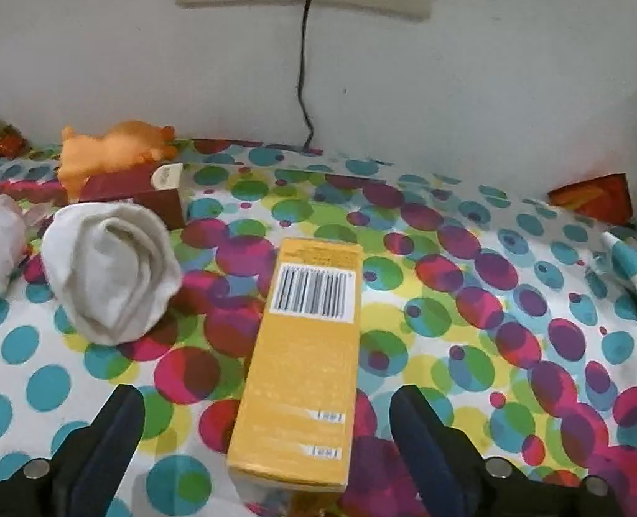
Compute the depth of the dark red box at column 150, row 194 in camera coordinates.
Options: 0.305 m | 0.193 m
0.193 m
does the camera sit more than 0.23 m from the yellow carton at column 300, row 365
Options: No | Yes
No
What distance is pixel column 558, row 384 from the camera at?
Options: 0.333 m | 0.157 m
0.157 m
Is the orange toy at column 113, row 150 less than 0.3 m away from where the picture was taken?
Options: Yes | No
Yes
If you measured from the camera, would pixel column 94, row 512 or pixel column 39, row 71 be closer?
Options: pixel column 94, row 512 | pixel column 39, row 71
pixel column 94, row 512
